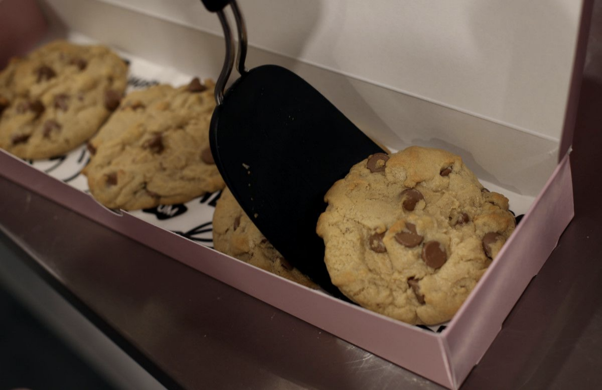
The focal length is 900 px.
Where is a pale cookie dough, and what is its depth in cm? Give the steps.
Position in the image: (411, 233)
Endpoints: (326, 249), (512, 215)
Span in pixels = √((512 − 326)² + (249 − 215)²) = 189 px
True span ≈ 10.2 cm
Depth = focal length × true span ÷ span in pixels = 900 × 10.2 ÷ 189 = 48.6 cm
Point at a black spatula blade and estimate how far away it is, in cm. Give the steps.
Position in the image: (285, 159)
Endpoints: (262, 67), (325, 289)
Span in pixels = √((325 − 262)² + (289 − 67)²) = 231 px
True span ≈ 13.2 cm
Depth = focal length × true span ÷ span in pixels = 900 × 13.2 ÷ 231 = 51.4 cm
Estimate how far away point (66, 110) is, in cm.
69.2
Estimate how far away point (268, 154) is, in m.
0.511
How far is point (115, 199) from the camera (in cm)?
61.6
